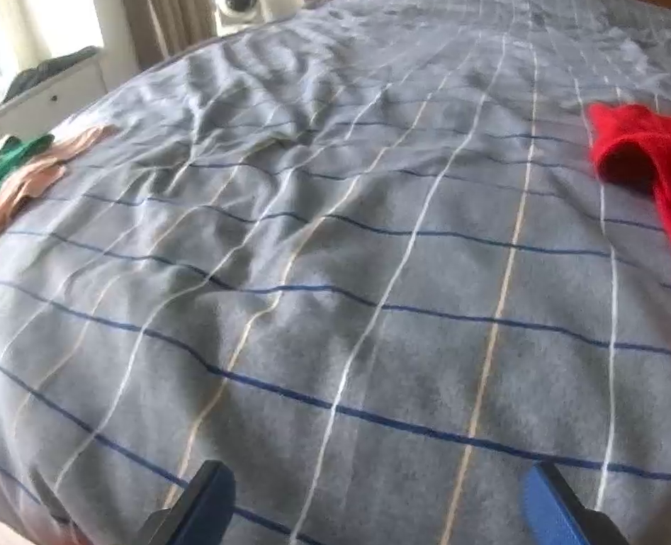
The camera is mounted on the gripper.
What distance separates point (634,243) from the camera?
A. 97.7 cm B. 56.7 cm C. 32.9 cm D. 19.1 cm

D

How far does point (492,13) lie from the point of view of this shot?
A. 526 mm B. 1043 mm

B

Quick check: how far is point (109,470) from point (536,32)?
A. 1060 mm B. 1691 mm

A

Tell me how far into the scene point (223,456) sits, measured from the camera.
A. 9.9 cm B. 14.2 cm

B

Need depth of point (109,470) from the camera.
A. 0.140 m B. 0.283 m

A

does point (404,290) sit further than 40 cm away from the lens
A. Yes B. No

B

